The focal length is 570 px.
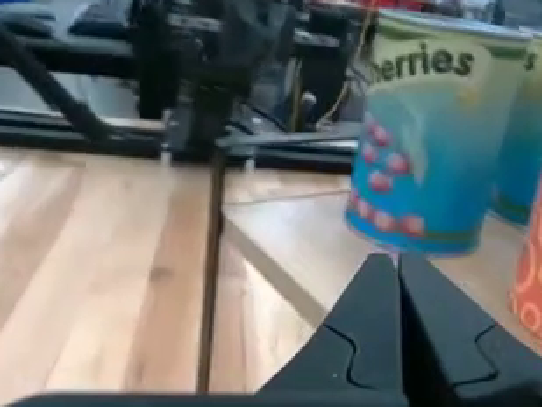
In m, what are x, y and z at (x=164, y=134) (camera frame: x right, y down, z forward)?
(-0.141, -0.093, 0.788)

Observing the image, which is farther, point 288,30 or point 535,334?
point 288,30

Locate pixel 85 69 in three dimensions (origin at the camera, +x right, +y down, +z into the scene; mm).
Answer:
(-363, -266, 1170)

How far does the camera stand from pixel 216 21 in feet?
1.88

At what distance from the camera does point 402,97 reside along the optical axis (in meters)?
0.23

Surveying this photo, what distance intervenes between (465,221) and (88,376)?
10.04 inches

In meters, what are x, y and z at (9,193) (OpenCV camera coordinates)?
(-0.264, -0.010, 0.614)

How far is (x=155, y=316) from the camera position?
1.425ft

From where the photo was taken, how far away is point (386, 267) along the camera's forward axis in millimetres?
97

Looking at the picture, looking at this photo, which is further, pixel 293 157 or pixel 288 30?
pixel 293 157

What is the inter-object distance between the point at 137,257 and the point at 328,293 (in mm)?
336

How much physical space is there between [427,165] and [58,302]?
317mm

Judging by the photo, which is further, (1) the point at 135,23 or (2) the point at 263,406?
(1) the point at 135,23

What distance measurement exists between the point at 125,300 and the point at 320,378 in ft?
1.34

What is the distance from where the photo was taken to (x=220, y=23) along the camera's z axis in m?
0.57

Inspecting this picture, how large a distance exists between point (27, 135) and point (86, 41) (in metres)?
0.50

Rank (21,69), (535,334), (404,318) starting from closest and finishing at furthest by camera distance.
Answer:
(404,318), (535,334), (21,69)

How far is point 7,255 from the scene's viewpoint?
498mm

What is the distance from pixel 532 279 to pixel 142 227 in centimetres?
43.3

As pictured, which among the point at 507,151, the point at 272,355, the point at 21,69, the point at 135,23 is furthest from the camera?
the point at 135,23

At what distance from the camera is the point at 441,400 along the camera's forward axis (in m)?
0.07

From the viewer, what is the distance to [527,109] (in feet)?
0.87

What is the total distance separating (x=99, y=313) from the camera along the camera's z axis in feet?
1.42
